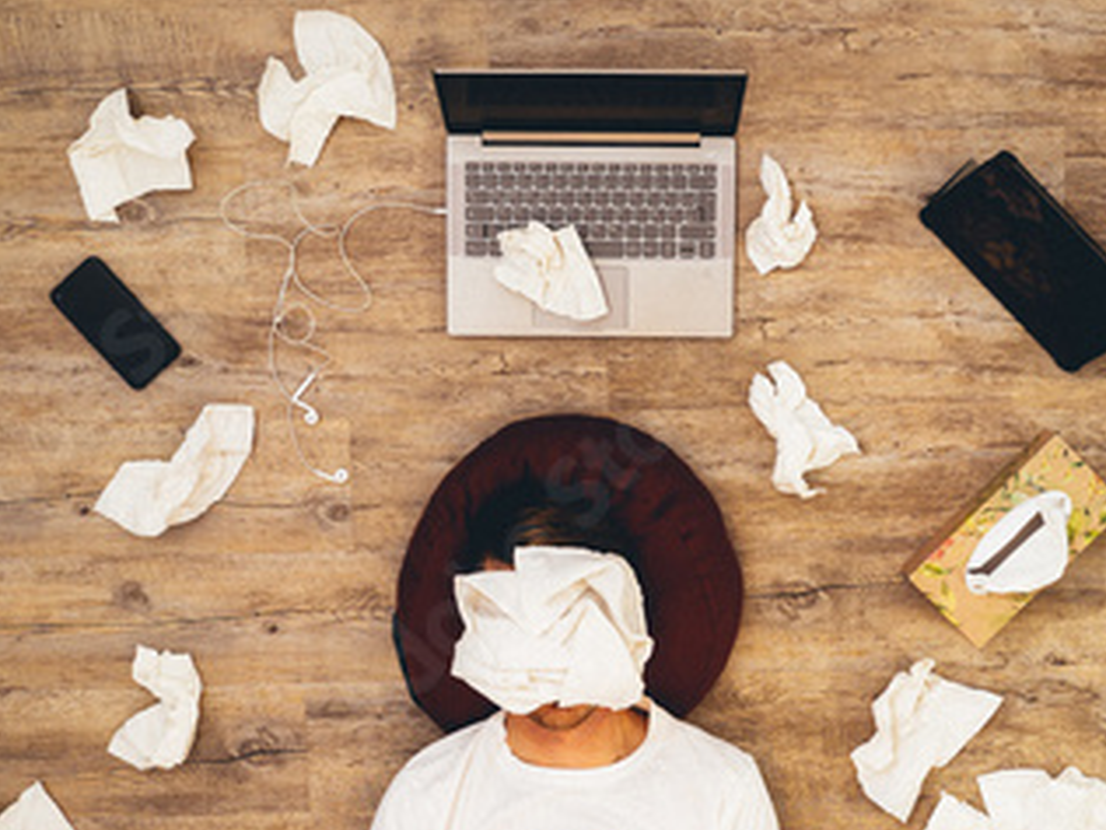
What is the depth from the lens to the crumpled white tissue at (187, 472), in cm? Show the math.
Edge pixels: (102, 517), (255, 410)
Physical size across the line of sight: about 30.0 cm
Size in pixels = sqrt((255 - 102)^2 + (517 - 410)^2) = 187 px
Focal length: about 1120 px
Depth = focal length * physical size / size in pixels = 1120 * 30.0 / 187 = 179.7 cm
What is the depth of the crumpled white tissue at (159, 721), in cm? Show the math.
Edge pixels: (178, 652), (144, 771)
Physical size across the line of sight: about 20.1 cm
Size in pixels = sqrt((178 - 144)^2 + (771 - 652)^2) = 124 px
Depth = focal length * physical size / size in pixels = 1120 * 20.1 / 124 = 181.5 cm
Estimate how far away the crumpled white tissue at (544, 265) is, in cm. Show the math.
Edge pixels: (494, 274), (599, 274)
Physical size across the line of sight: about 16.3 cm
Size in pixels = 599 - 494 = 105 px
Depth = focal length * physical size / size in pixels = 1120 * 16.3 / 105 = 173.9 cm
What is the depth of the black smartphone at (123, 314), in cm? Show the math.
Edge pixels: (68, 273), (162, 373)
Physical size across the line of sight: about 22.1 cm
Size in pixels = sqrt((162 - 68)^2 + (373 - 273)^2) = 137 px
Depth = focal length * physical size / size in pixels = 1120 * 22.1 / 137 = 180.7 cm
